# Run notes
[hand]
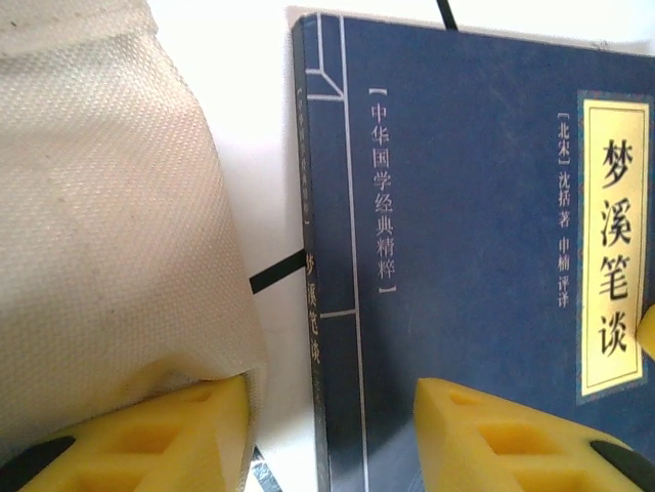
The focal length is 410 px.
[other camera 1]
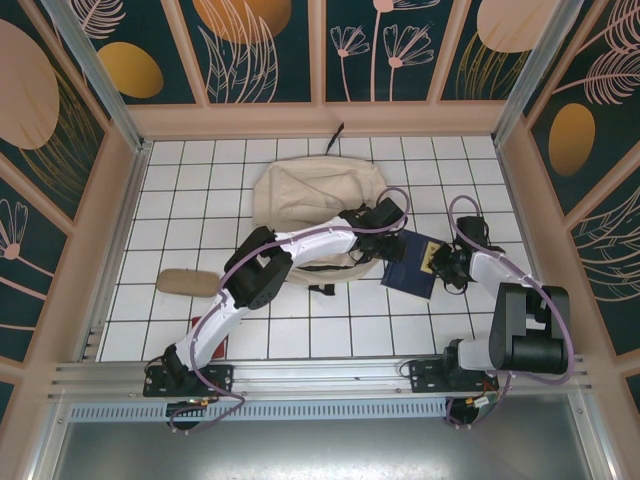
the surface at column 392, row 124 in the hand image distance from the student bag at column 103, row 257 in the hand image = 6.8 cm
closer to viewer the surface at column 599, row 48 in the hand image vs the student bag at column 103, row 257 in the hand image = the student bag at column 103, row 257 in the hand image
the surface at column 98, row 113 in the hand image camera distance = 7.4 cm
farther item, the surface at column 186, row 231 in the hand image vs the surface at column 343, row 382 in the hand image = the surface at column 343, row 382 in the hand image
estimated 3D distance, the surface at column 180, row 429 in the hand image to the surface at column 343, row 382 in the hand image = 4.1 cm
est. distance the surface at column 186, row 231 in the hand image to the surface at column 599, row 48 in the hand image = 14.2 cm
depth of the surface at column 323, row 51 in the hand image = 8.9 cm
